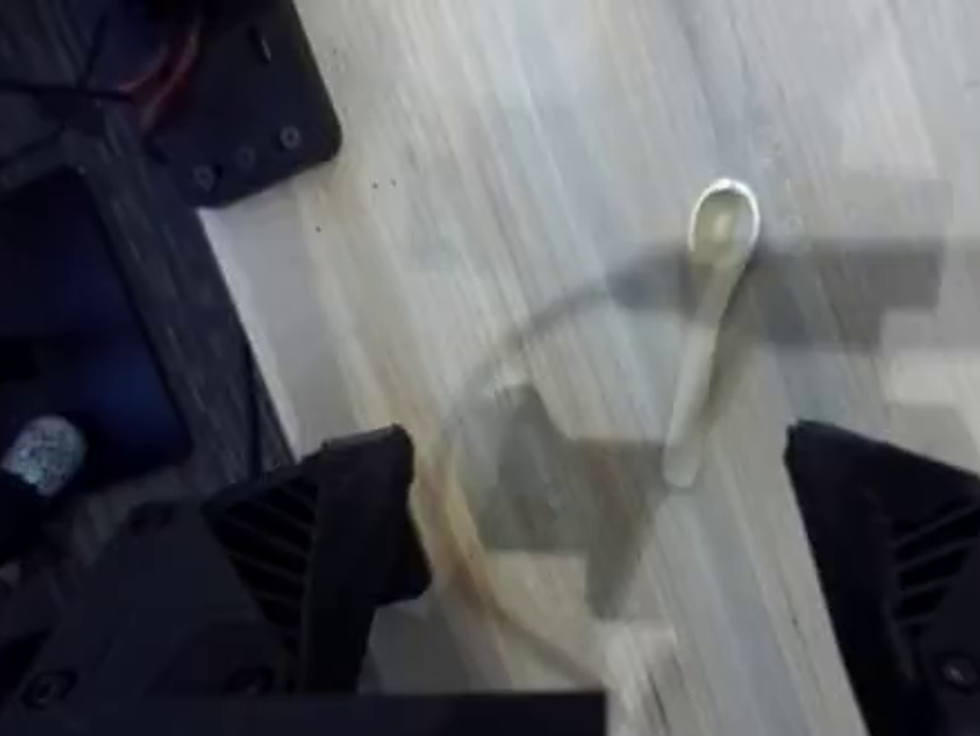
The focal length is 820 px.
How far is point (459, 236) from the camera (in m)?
0.305
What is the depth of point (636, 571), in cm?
31.4
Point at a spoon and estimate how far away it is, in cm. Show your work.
Position in the image: (726, 222)
Endpoints: (662, 473), (736, 182)
Apparent size = sqrt((736 - 662)^2 + (473 - 182)^2) = 300 px
True size: about 10.6 cm
Depth = focal length * true size / apparent size = 820 * 10.6 / 300 = 29.0 cm
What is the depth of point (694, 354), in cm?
29.1
